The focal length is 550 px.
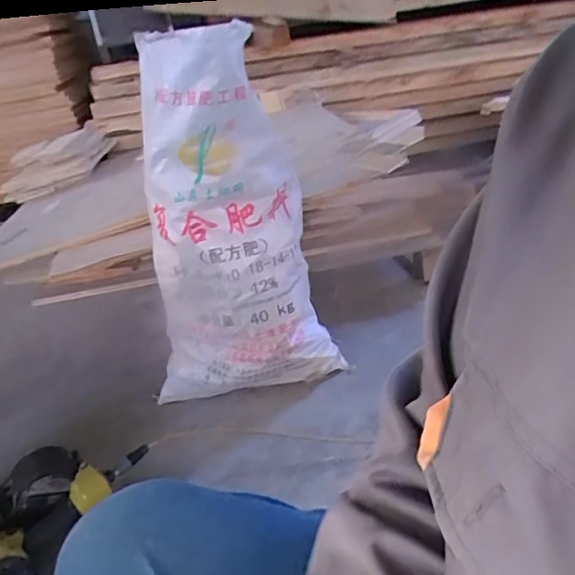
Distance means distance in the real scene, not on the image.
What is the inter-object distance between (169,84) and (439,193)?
103.9 centimetres

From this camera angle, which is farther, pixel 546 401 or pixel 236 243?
pixel 236 243

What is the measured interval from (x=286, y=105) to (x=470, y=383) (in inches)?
94.88

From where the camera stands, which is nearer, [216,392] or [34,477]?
[34,477]

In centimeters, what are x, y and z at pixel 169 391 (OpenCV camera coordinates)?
(-30.0, 26.3, 140.4)

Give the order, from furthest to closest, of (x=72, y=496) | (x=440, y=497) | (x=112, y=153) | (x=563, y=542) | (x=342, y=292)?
(x=112, y=153), (x=342, y=292), (x=72, y=496), (x=440, y=497), (x=563, y=542)

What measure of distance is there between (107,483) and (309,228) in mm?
820

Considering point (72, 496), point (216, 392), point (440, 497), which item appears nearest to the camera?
point (440, 497)

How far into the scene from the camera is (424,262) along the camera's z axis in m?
1.800

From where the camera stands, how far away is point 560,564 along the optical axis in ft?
0.635

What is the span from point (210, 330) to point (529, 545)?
3.784 ft

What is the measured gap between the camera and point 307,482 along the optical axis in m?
1.097

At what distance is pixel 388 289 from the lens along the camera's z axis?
1.935m

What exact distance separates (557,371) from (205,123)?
99.9cm

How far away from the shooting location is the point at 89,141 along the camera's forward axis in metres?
2.459

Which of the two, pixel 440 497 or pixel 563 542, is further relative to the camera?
pixel 440 497

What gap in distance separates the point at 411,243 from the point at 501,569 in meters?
1.651

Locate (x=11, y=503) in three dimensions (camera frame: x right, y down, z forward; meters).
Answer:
(-0.541, 0.424, 1.087)

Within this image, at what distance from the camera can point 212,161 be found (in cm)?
110.8

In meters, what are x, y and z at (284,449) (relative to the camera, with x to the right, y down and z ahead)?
(-0.007, 0.350, 1.201)

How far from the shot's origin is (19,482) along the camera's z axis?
1050 mm

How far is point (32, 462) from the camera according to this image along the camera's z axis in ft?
3.518

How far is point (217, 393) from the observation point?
141.1 cm
